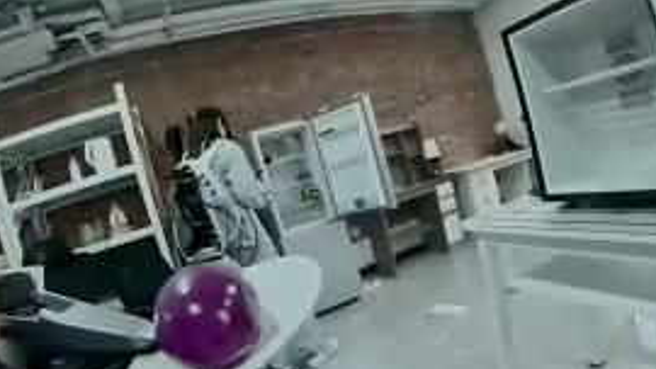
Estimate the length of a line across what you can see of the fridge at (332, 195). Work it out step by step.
Physical size ≈ 135.7 cm
Edge pixels: (306, 118), (361, 281)
Size in the image = √((361 − 306)² + (281 − 118)²) = 172 px
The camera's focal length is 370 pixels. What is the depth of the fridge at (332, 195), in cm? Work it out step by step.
Depth = focal length × physical size ÷ size in the image = 370 × 135.7 ÷ 172 = 291.9 cm
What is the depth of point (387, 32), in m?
3.754
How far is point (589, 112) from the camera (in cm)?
90.2
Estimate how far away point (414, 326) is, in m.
2.183
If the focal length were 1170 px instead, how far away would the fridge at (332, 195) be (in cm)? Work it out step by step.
Depth = focal length × physical size ÷ size in the image = 1170 × 135.7 ÷ 172 = 923.1 cm
